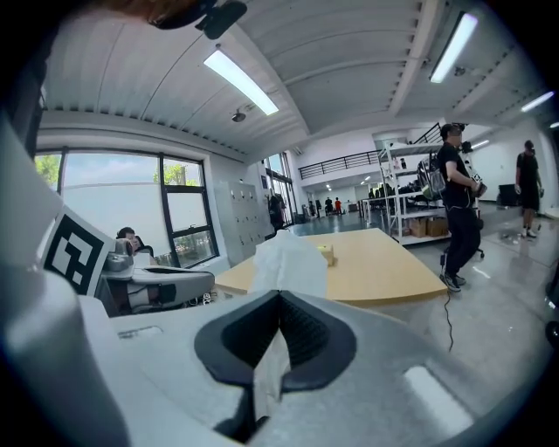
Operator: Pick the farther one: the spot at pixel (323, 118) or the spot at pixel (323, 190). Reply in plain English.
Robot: It would be the spot at pixel (323, 190).
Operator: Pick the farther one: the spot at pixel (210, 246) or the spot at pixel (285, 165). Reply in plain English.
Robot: It would be the spot at pixel (285, 165).
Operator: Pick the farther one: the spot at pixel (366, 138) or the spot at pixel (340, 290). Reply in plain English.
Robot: It would be the spot at pixel (366, 138).
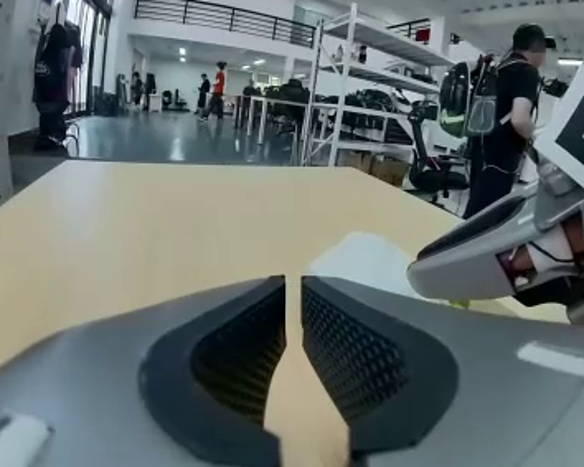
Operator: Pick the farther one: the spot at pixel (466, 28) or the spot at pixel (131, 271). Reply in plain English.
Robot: It would be the spot at pixel (466, 28).
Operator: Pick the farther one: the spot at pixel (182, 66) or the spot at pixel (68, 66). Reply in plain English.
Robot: It would be the spot at pixel (182, 66).
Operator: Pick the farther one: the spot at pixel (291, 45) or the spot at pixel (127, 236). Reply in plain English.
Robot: It would be the spot at pixel (291, 45).
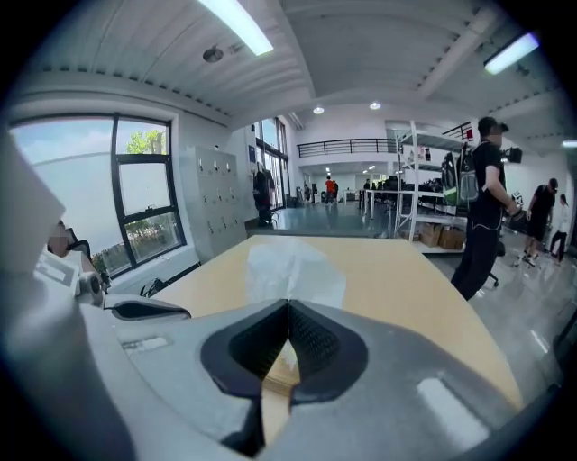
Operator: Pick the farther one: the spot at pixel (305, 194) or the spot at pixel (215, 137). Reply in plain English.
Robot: It would be the spot at pixel (305, 194).
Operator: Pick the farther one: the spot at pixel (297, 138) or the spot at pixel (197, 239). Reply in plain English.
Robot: It would be the spot at pixel (297, 138).
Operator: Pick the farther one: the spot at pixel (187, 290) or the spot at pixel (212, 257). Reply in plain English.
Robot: It would be the spot at pixel (212, 257).
